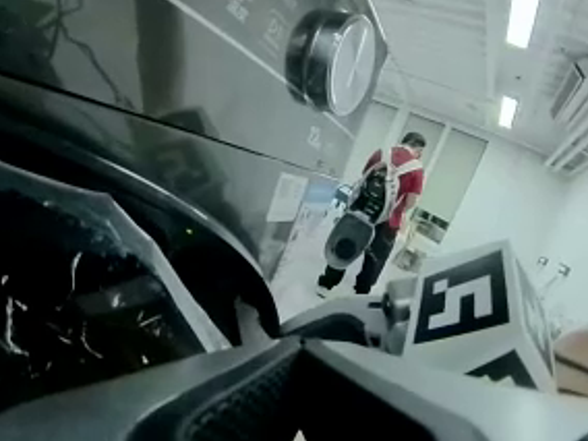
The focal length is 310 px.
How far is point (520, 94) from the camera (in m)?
3.37
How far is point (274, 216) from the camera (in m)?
0.21
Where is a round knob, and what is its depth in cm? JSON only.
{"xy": [330, 63], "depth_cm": 16.4}
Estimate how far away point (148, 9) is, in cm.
9.0
